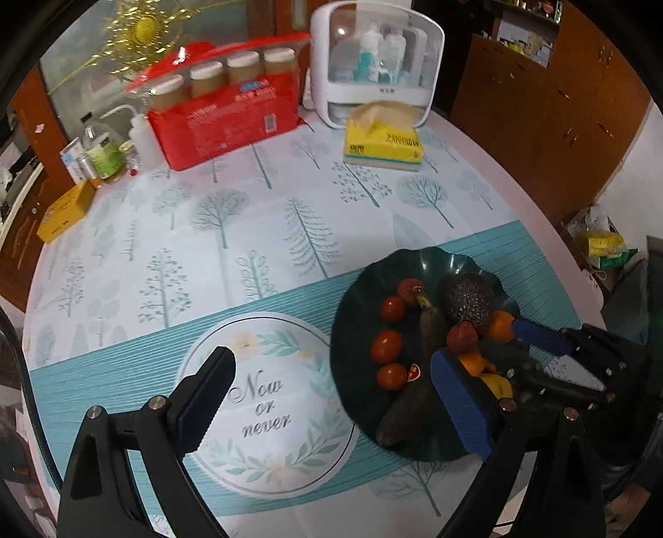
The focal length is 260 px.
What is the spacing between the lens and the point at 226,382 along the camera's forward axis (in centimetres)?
9.8

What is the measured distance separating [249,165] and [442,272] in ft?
1.169

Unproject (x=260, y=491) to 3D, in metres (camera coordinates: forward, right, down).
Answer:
(0.180, -0.069, 0.208)

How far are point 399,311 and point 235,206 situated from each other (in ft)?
0.895

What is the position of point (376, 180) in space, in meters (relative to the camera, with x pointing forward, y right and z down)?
(0.386, 0.075, -0.162)

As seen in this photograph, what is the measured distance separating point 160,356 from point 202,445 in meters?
0.114

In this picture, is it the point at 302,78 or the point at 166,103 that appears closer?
the point at 166,103

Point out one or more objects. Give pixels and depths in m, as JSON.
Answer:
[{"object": "table", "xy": [257, 199], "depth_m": 0.359}]

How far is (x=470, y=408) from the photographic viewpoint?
0.072 metres

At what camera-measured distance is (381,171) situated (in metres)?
0.398

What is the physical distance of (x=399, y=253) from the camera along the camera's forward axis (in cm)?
28.4

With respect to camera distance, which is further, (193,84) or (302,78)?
(302,78)

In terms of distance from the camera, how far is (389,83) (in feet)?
1.233

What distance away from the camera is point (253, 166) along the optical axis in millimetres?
401

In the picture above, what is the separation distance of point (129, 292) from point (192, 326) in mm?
130

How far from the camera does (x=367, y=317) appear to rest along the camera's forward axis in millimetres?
261

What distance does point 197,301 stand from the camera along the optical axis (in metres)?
0.277

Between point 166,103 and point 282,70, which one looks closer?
point 166,103
